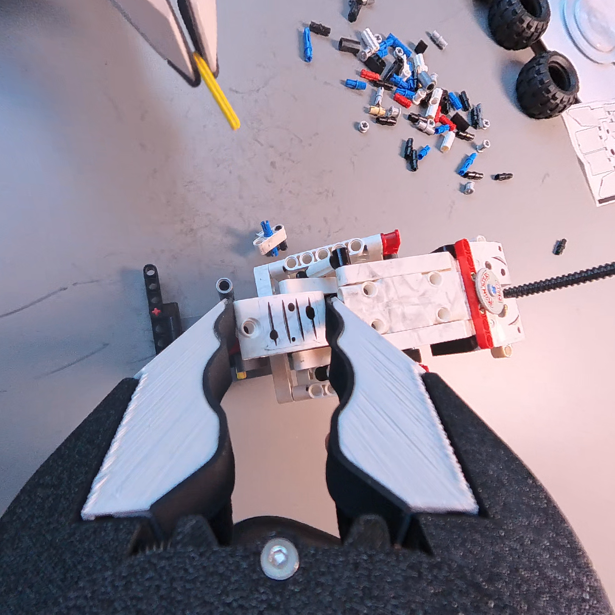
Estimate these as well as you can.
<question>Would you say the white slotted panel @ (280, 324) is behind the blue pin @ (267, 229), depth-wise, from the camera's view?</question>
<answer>No.</answer>
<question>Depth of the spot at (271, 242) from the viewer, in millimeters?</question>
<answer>215 mm.</answer>
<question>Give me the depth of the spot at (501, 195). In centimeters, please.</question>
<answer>32.3 cm.</answer>
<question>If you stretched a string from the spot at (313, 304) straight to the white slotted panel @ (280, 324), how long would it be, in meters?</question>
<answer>0.017 m.</answer>
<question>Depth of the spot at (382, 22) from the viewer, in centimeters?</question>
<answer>31.3 cm.</answer>
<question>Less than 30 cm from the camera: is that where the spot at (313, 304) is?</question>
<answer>Yes.</answer>
